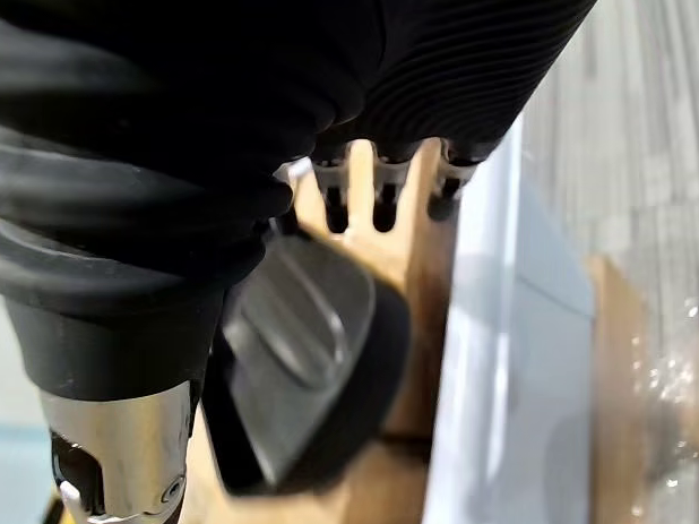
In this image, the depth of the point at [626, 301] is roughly 53.1 centimeters.
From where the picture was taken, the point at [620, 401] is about 49.0 centimeters away.
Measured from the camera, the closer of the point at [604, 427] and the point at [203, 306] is the point at [203, 306].
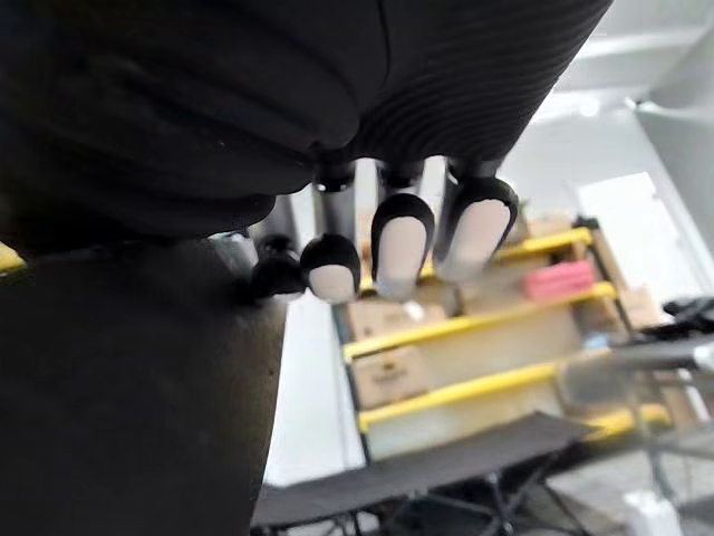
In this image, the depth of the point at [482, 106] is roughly 7.1 centimeters.
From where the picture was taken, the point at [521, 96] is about 6.7 centimeters away.
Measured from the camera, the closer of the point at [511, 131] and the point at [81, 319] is the point at [81, 319].
